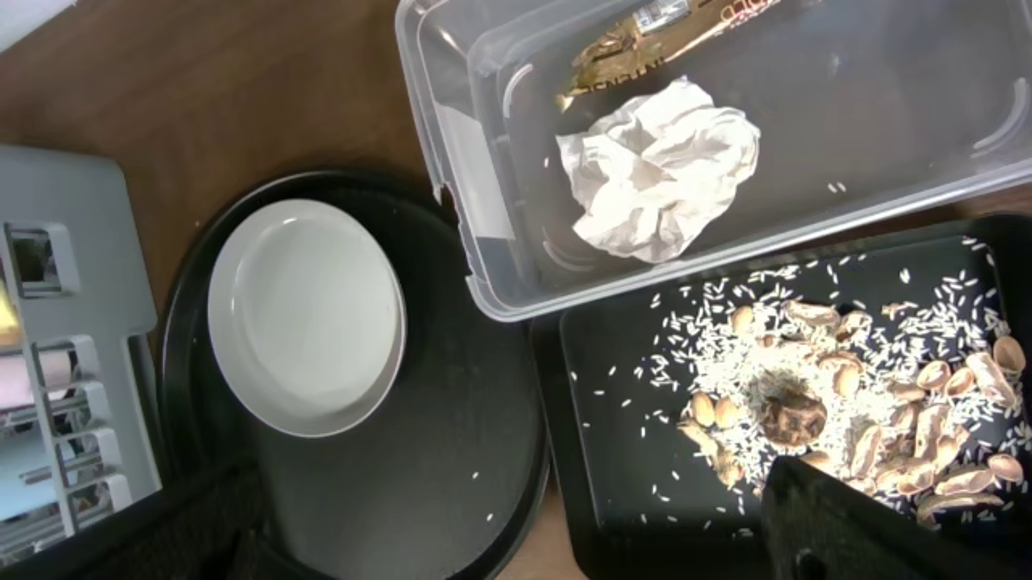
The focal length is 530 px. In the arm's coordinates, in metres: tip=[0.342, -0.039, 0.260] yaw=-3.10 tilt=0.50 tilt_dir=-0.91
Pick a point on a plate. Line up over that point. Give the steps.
Plate: pixel (307, 303)
Spot straight below the gripper: (634, 329)
Offset right in the picture ≈ -0.263 m
Offset up in the picture ≈ 0.012 m
Picture right, in the arm's axes = (cos(yaw), sin(yaw)) = (cos(-3.10), sin(-3.10)) = (-0.999, -0.042)
Picture up, in the arm's axes = (-sin(yaw), cos(yaw)) = (0.042, -0.999)
Move = offset right · picture right + offset up · picture up = -0.263 · (-0.999, -0.042) + 0.012 · (0.042, -0.999) = (0.263, -0.001) m
New position = tip + move = (0.342, -0.039) + (0.263, -0.001) = (0.605, -0.040) m
Distance to move = √(0.263² + (-0.001)²) = 0.263 m
Lined up to begin with (within 0.02 m)? 0.263 ≥ 0.02, so no
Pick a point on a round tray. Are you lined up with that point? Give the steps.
Round tray: pixel (407, 497)
Spot straight below the gripper: (634, 329)
Offset right in the picture ≈ -0.173 m
Offset up in the picture ≈ -0.139 m
Picture right, in the arm's axes = (cos(yaw), sin(yaw)) = (cos(-3.10), sin(-3.10)) = (-0.999, -0.042)
Picture up, in the arm's axes = (-sin(yaw), cos(yaw)) = (0.042, -0.999)
Move = offset right · picture right + offset up · picture up = -0.173 · (-0.999, -0.042) + (-0.139) · (0.042, -0.999) = (0.167, 0.146) m
New position = tip + move = (0.342, -0.039) + (0.167, 0.146) = (0.509, 0.107) m
Distance to move = √(0.167² + 0.146²) = 0.222 m
Lined up (within 0.02 m)? 0.222 ≥ 0.02, so no
